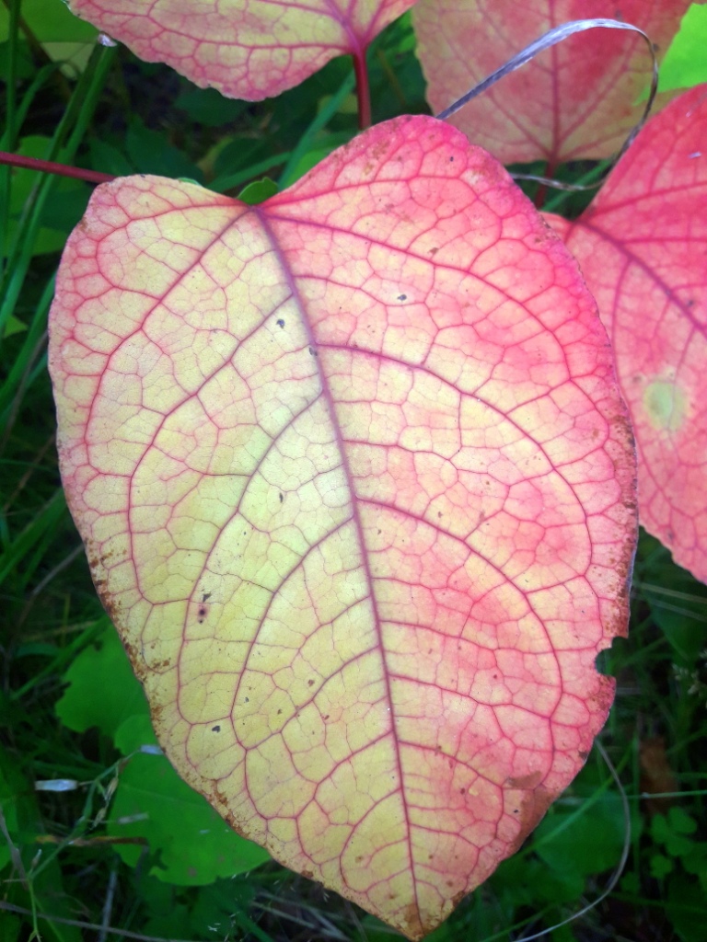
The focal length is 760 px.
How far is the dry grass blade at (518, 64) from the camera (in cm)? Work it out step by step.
Opposite edges: (632, 24), (511, 178)
True size ≈ 6.4 cm
Size in the image = sqrt((632 - 511)^2 + (178 - 24)^2) = 196 px
Distance = focal length * true size / size in the image = 760 * 6.4 / 196 = 24.8 cm
